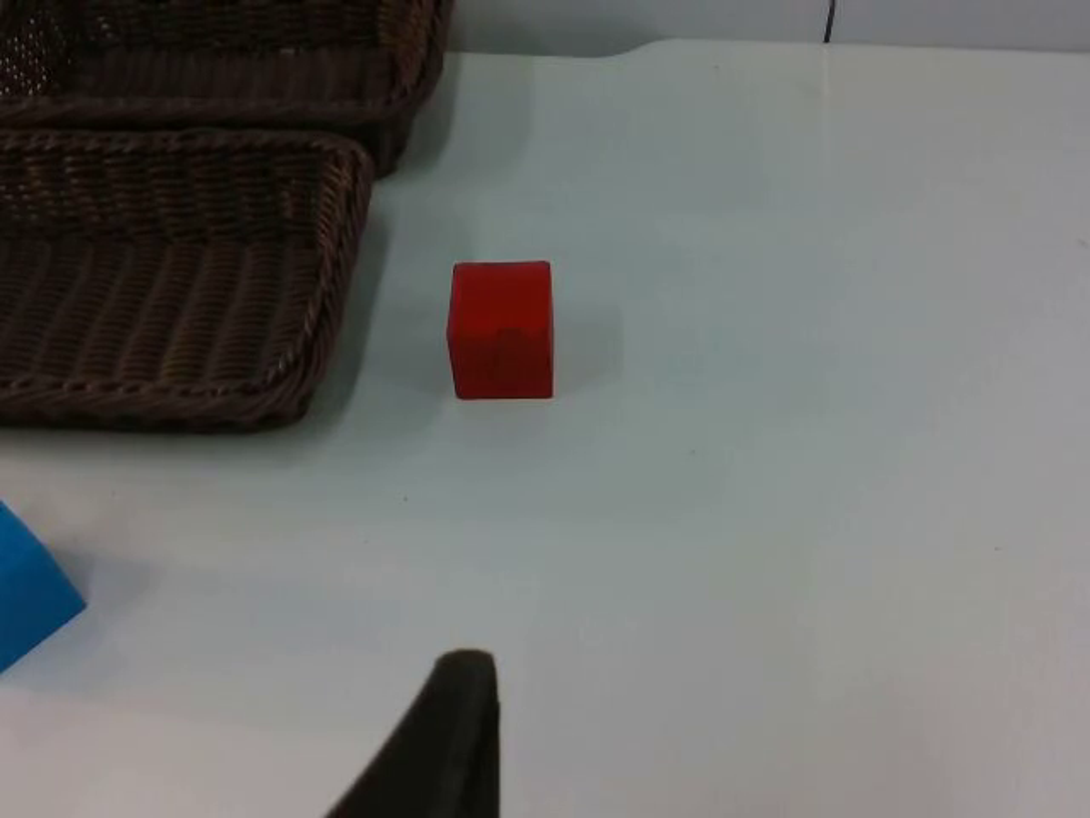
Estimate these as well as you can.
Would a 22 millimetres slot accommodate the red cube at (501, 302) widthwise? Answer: no
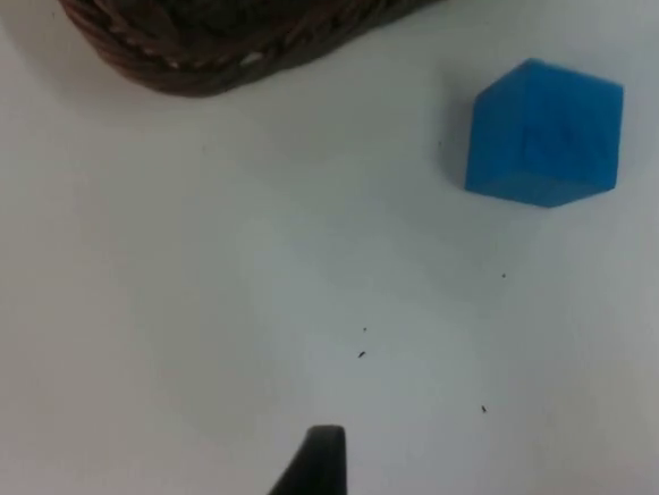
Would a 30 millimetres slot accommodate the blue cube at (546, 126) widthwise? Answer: no
